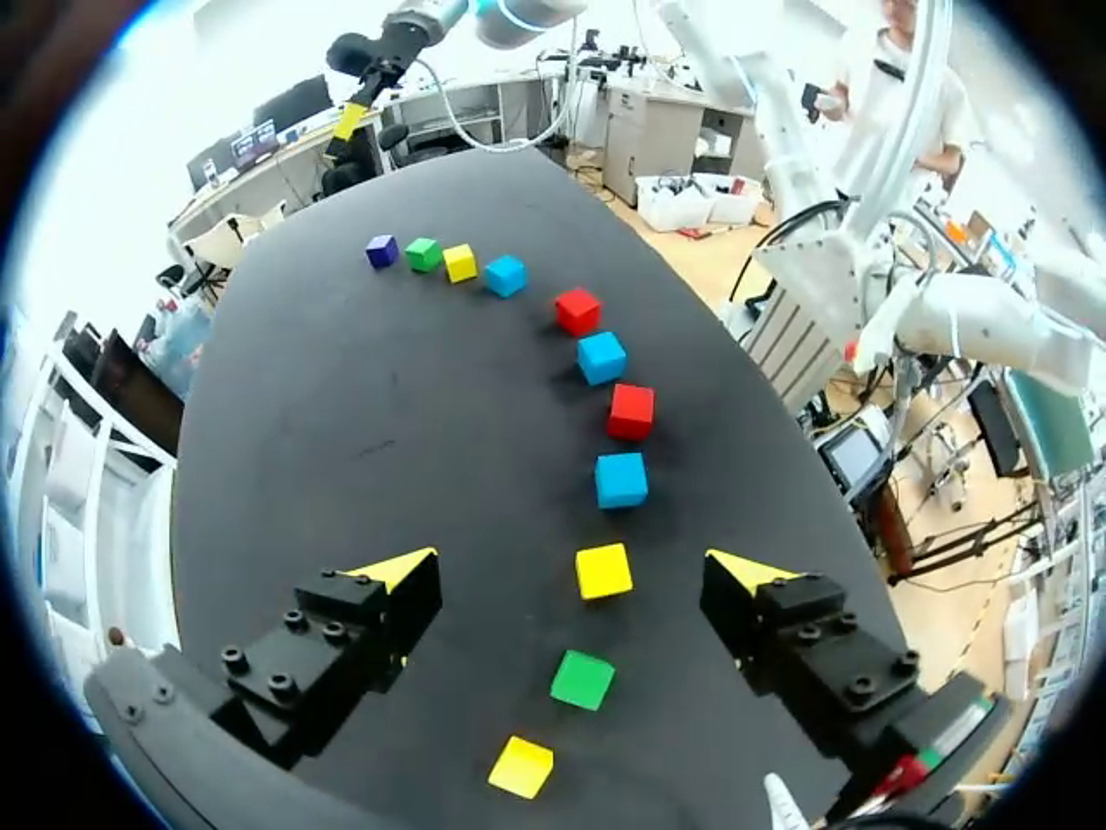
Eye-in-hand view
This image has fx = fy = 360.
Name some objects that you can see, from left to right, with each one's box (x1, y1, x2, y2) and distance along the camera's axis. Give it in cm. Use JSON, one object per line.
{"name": "office chair", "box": [321, 128, 378, 197], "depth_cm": 151.7}
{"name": "purple cube", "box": [366, 235, 399, 270], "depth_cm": 37.9}
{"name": "office chair", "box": [378, 123, 449, 168], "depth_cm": 142.3}
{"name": "green cube", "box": [406, 237, 444, 273], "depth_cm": 36.7}
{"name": "yellow cube", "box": [444, 244, 477, 284], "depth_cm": 35.9}
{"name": "blue cube", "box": [486, 256, 527, 299], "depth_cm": 34.4}
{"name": "green cube", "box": [550, 650, 615, 711], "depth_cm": 17.7}
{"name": "red cube", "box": [555, 289, 601, 337], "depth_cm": 31.6}
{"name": "yellow cube", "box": [575, 543, 632, 600], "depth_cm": 21.1}
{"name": "blue cube", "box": [577, 332, 627, 386], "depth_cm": 29.0}
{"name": "blue cube", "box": [594, 453, 648, 510], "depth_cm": 24.1}
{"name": "grey cabinet", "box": [603, 90, 703, 206], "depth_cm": 144.9}
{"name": "red cube", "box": [608, 384, 655, 441], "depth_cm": 26.6}
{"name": "white plastic bin", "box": [636, 176, 714, 232], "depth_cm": 165.2}
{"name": "white plastic bin", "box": [695, 173, 762, 225], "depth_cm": 174.8}

